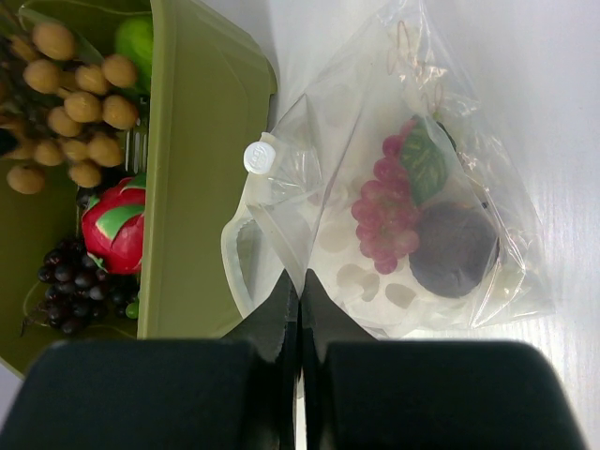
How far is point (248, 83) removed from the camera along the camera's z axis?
1.037 ft

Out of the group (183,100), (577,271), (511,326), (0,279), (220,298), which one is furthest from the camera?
(0,279)

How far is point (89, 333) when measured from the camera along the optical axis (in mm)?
404

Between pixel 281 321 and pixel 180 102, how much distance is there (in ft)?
0.65

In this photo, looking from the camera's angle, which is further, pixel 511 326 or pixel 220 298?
pixel 220 298

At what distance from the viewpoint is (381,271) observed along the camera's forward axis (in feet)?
1.07

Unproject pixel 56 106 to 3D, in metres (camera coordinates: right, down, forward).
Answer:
(-0.231, -0.115, 0.340)

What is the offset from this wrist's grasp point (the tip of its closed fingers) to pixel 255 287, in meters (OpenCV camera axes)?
(-0.051, 0.044, 0.253)

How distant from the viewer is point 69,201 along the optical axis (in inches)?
17.80

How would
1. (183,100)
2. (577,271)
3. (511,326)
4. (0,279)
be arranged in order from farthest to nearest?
(0,279) > (511,326) > (577,271) > (183,100)

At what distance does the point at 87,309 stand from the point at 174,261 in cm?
20.9

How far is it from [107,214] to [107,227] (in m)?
0.01

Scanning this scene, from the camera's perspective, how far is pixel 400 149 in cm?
31.3

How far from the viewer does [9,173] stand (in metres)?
0.38

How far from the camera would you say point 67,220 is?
0.45m

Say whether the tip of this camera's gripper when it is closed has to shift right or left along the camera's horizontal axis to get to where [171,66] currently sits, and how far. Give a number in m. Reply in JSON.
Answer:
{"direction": "left", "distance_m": 0.081}

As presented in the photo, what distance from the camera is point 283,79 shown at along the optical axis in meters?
0.37

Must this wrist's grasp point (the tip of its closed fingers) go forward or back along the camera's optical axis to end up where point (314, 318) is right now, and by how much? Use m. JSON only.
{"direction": "back", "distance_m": 0.056}

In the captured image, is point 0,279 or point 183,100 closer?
point 183,100

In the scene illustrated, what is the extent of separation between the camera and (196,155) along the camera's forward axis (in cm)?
26.8

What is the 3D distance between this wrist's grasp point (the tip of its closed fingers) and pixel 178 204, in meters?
0.15

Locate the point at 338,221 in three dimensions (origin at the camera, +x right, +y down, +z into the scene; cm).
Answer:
(3.3, -0.7, 34.4)

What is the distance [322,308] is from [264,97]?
0.29 m

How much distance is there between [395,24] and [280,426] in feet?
1.08

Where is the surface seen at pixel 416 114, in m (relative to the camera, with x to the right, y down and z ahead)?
(0.094, -0.095, 0.304)

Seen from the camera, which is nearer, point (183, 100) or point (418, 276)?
point (183, 100)

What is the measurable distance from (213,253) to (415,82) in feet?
0.73
